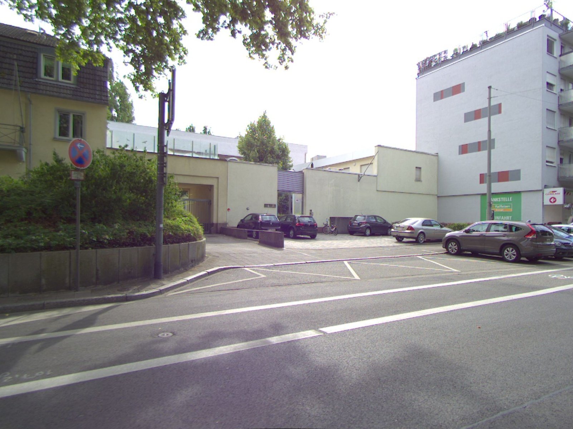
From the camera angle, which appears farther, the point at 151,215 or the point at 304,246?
the point at 304,246

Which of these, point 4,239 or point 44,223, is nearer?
point 4,239

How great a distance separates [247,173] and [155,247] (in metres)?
16.9

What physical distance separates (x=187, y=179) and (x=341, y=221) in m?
11.7

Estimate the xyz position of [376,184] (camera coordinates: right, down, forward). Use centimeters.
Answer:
(800, -256, 3125)

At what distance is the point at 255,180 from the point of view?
25669mm

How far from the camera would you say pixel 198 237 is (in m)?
11.2

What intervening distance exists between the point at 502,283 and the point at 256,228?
1226 centimetres

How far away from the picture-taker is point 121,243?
27.5ft

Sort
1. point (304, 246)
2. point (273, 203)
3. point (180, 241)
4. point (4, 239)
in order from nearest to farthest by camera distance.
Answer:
1. point (4, 239)
2. point (180, 241)
3. point (304, 246)
4. point (273, 203)

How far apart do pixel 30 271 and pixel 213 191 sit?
17.4 meters

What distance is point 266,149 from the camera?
124 feet

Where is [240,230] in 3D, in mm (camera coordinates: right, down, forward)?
(-2698, 903, 20802)

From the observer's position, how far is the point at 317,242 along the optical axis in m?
17.9

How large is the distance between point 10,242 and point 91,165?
9.67 ft

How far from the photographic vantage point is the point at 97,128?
20208 millimetres

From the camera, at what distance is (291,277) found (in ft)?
30.5

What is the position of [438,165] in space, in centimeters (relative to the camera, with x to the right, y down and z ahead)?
(1511, -469, 3509)

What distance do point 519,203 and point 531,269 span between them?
20.9 m

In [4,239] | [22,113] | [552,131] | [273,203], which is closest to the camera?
[4,239]

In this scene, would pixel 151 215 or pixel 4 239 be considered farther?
pixel 151 215

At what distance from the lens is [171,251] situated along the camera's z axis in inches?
382

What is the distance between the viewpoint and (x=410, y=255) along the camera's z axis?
570 inches
